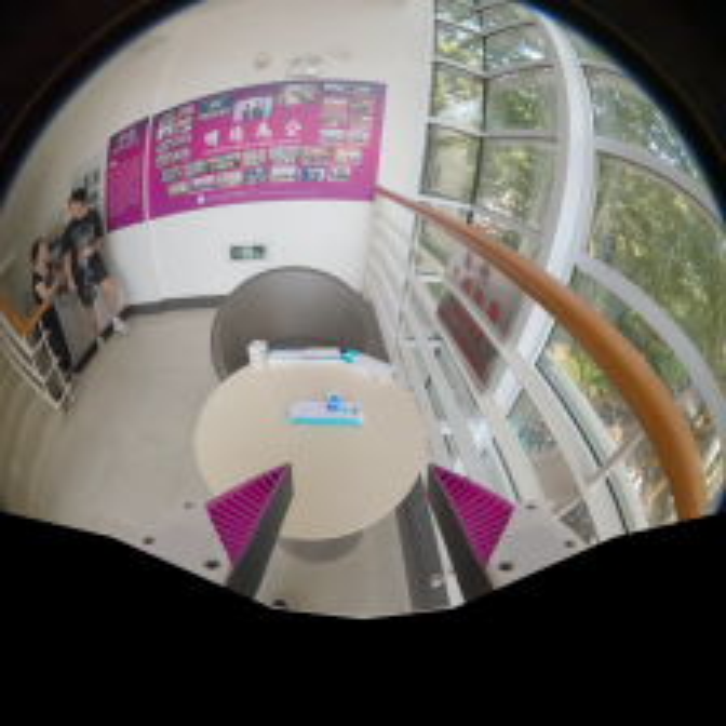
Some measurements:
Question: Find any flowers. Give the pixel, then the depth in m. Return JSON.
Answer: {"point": null, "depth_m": null}

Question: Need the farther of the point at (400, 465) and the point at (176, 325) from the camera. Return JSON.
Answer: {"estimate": "point at (176, 325)"}

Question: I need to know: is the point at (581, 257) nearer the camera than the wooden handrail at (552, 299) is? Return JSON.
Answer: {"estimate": false}

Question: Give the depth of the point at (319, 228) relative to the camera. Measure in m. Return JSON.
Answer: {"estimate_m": 2.29}

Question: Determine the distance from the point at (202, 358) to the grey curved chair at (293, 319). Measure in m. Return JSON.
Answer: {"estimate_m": 1.06}

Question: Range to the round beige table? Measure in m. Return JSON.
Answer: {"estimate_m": 0.59}

